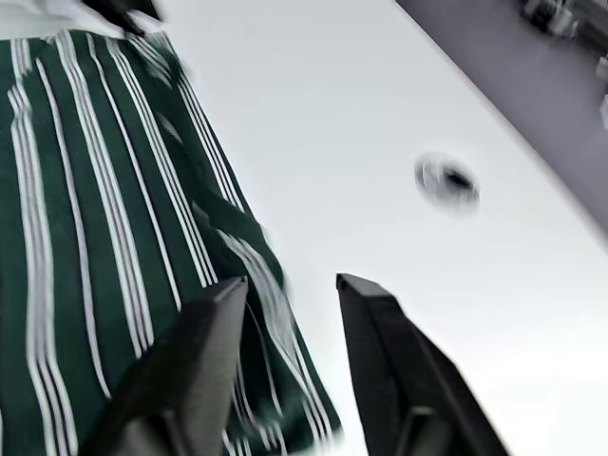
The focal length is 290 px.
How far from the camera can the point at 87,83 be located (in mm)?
215

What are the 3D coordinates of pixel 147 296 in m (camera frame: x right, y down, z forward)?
(-0.084, 0.027, 0.156)

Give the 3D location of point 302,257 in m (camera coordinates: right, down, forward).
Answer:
(0.000, 0.007, 0.191)

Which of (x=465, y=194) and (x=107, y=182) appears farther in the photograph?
(x=465, y=194)

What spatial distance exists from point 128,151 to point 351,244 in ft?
0.544

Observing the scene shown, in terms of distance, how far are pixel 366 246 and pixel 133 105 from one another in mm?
201

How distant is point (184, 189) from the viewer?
19.2 centimetres

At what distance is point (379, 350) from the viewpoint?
0.066 m

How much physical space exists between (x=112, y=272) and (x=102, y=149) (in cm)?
9.0

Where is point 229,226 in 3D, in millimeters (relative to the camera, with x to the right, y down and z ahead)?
(-48, -13, 187)

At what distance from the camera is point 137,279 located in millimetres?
159

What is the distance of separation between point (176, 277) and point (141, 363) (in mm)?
104

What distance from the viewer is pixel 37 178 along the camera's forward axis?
0.173m

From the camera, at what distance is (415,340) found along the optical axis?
0.065 m

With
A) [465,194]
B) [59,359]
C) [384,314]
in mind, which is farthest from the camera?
[465,194]

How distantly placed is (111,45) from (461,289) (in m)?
0.339

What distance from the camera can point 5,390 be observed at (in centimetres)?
12.8

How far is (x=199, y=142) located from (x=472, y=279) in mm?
225

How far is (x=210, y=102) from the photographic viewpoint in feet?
0.786

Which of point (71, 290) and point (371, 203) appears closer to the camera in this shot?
point (71, 290)

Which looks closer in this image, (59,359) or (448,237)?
(59,359)

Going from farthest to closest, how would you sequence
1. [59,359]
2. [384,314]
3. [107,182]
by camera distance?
[107,182] → [59,359] → [384,314]

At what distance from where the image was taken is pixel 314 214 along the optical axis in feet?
0.692
